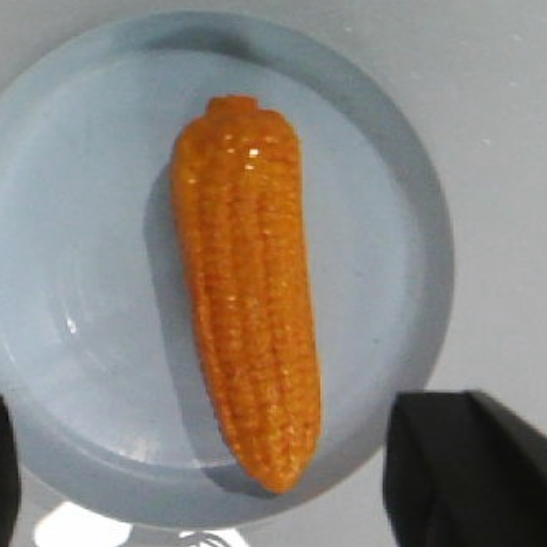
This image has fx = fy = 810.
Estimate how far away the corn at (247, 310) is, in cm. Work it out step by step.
Physical size ≈ 13.1 cm
Opposite edges: (229, 97), (263, 485)
Size in pixels = √((263 − 229)² + (485 − 97)²) = 389 px
Depth = focal length × physical size / size in pixels = 810 × 13.1 / 389 = 27.3 cm
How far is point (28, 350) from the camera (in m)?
0.305
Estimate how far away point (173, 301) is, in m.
0.304
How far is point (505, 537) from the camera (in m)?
0.083
